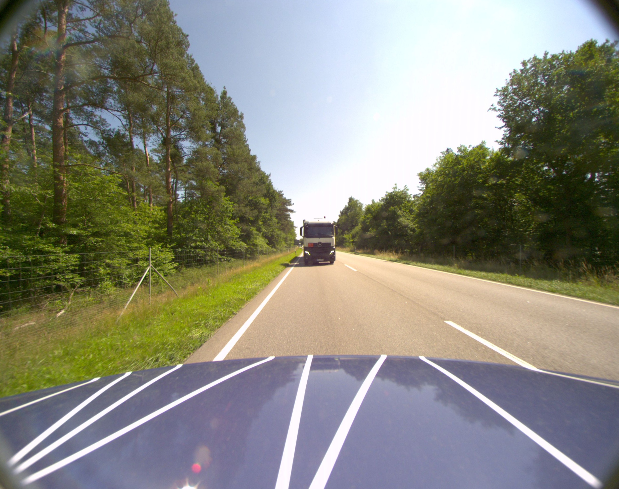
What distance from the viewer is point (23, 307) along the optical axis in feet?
29.3

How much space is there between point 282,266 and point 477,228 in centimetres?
1749

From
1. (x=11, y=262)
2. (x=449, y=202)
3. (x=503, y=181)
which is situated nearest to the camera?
(x=11, y=262)

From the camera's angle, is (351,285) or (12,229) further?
(12,229)

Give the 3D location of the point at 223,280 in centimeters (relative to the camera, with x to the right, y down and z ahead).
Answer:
(-383, 145, 953)

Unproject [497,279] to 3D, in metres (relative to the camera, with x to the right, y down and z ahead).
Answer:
(7.27, 1.28, 8.46)

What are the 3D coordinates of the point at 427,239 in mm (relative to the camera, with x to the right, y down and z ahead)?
(11528, -753, 21521)

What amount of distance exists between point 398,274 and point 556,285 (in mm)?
5331

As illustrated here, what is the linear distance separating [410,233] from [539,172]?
43.9ft

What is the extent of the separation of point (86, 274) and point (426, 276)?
17.8m

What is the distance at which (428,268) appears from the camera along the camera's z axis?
42.0 feet

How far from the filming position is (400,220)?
30.6 m

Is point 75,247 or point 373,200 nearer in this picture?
point 75,247

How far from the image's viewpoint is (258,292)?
7604 mm

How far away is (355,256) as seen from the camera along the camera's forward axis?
1090 inches

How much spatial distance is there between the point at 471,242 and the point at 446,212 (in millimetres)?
4678

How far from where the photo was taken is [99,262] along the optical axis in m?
11.0

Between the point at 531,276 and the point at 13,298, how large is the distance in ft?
67.2

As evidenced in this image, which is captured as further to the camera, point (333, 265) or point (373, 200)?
point (373, 200)

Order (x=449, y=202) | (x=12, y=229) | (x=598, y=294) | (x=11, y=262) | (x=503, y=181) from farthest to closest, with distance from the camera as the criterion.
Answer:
1. (x=449, y=202)
2. (x=503, y=181)
3. (x=12, y=229)
4. (x=11, y=262)
5. (x=598, y=294)

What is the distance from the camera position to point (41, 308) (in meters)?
8.53

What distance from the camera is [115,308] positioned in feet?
25.1

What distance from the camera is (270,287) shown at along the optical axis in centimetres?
882
